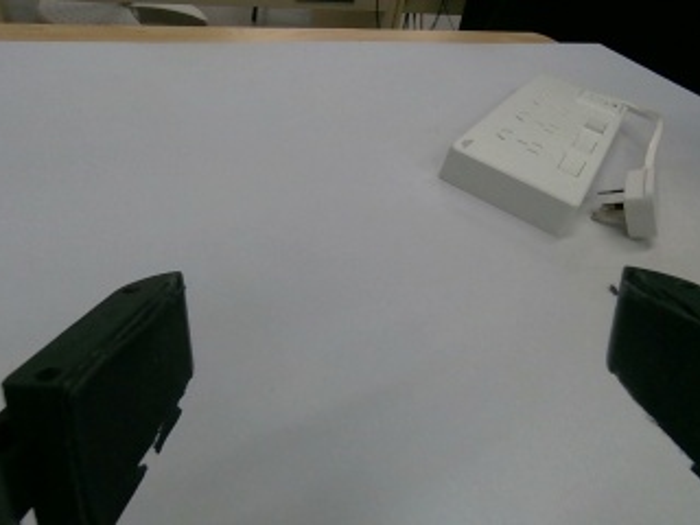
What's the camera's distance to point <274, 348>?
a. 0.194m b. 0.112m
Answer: a. 0.194m
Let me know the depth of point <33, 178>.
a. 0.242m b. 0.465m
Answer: a. 0.242m
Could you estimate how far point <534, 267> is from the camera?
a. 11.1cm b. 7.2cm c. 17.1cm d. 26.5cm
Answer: d. 26.5cm
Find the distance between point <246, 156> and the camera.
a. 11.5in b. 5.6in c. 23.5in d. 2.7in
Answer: a. 11.5in
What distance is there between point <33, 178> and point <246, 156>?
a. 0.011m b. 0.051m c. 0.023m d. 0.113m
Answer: d. 0.113m
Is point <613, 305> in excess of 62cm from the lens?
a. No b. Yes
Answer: a. No
